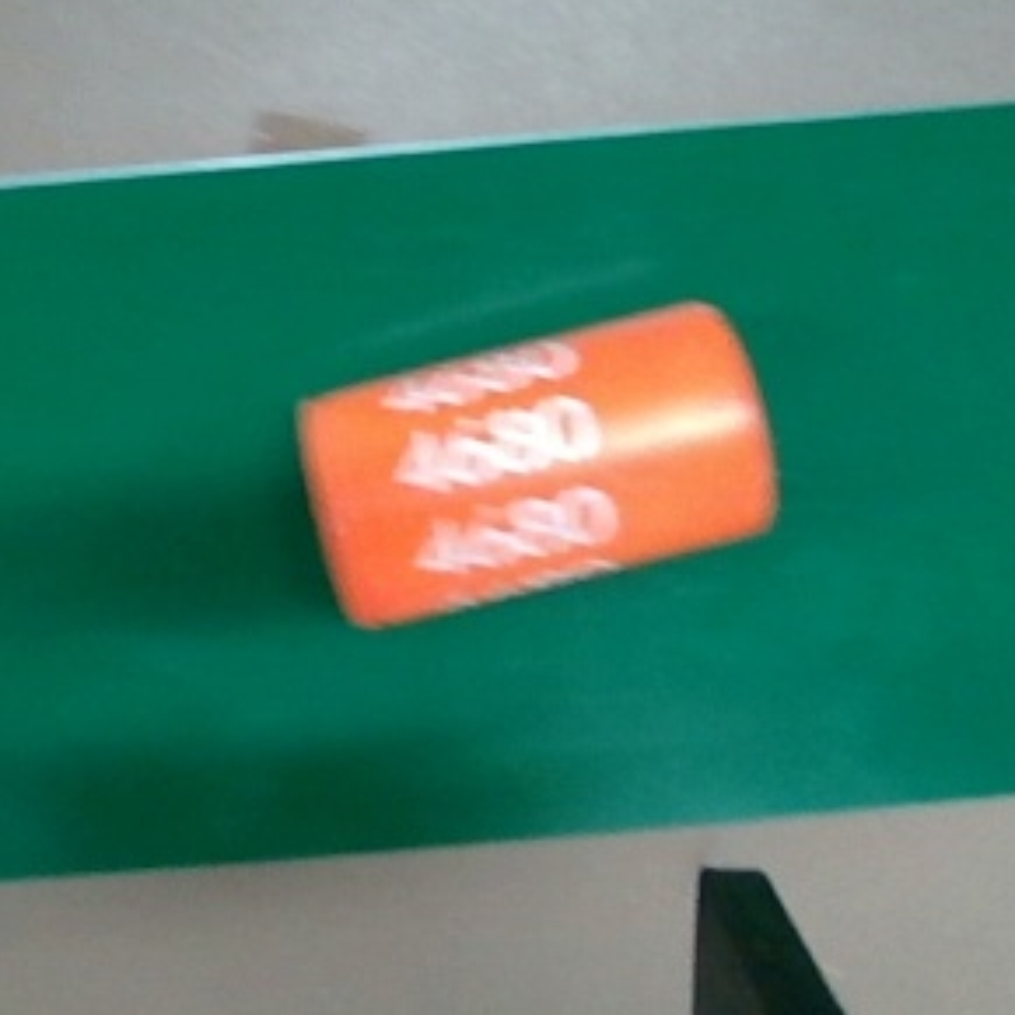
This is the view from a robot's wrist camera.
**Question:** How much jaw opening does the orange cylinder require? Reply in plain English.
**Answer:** The orange cylinder is roughly 44 millimeters across.

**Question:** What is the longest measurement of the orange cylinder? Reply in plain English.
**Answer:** The estimate for the length of the orange cylinder is 84 millimeters.

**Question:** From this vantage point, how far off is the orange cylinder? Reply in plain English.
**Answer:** The camera's distance to the orange cylinder comes out to 244 millimeters.

